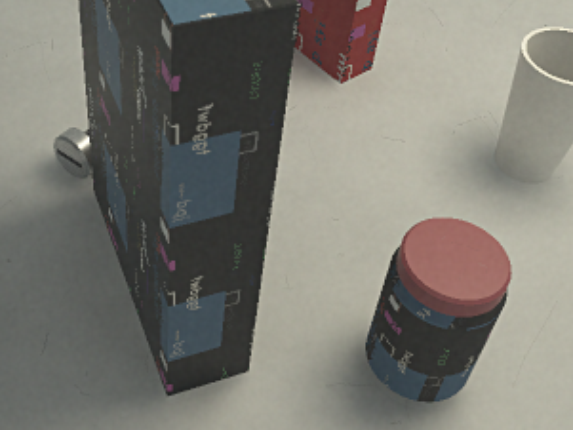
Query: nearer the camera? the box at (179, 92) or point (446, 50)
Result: The box at (179, 92)
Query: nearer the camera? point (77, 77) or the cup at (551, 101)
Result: The cup at (551, 101)
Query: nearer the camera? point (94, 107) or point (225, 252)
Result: Point (225, 252)
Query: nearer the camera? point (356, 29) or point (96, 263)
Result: Point (96, 263)
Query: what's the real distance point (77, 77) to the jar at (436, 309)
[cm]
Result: Approximately 39.4 cm
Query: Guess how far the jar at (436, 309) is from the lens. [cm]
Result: Approximately 46.9 cm
